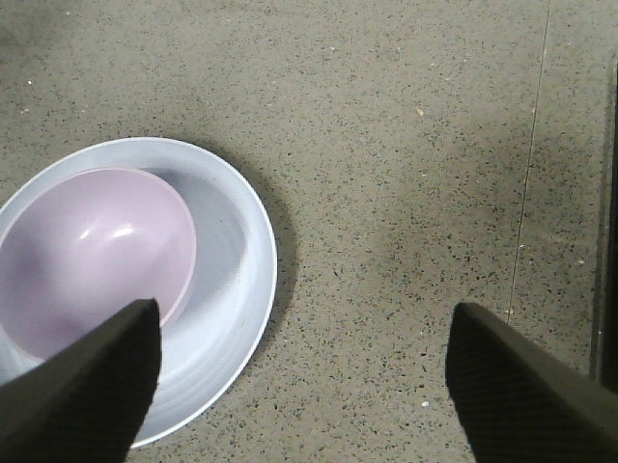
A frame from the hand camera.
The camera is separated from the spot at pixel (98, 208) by 35.5 centimetres.
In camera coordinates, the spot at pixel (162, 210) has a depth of 34.2 centimetres.
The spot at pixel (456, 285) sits 33.8 centimetres from the camera.
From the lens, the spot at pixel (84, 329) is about 33.0 centimetres away.
